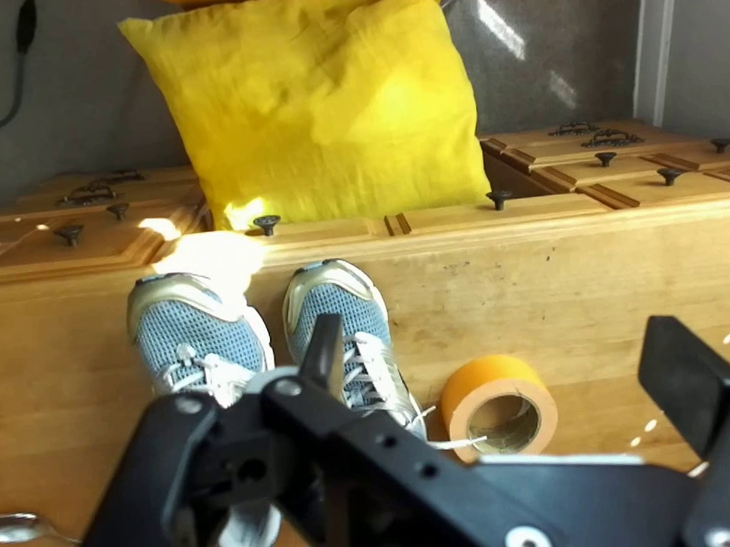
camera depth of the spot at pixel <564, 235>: 56.6 cm
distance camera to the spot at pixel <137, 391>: 58.5 cm
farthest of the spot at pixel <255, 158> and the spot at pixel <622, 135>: the spot at pixel <622, 135>
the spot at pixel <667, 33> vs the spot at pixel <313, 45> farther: the spot at pixel <667, 33>
